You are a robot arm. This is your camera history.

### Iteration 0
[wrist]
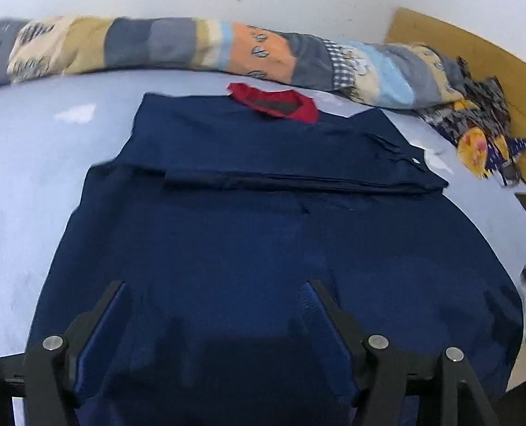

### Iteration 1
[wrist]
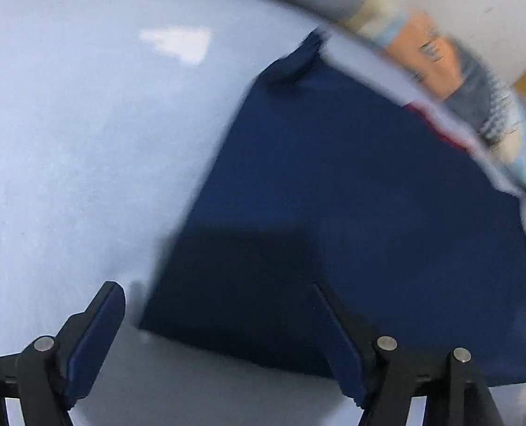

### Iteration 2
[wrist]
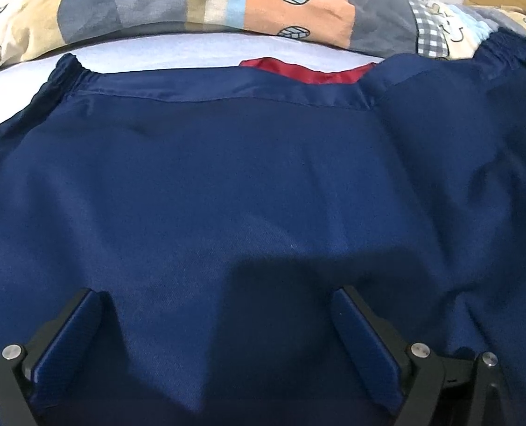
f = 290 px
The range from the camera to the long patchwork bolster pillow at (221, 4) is 0.35 metres.
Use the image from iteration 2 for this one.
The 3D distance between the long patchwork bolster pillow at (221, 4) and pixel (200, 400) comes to 0.47 metres.
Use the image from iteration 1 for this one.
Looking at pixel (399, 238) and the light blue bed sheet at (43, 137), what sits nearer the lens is the light blue bed sheet at (43, 137).
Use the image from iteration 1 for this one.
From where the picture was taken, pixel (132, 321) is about 0.13 metres away.
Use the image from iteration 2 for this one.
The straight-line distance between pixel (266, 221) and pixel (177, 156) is 0.06 metres.
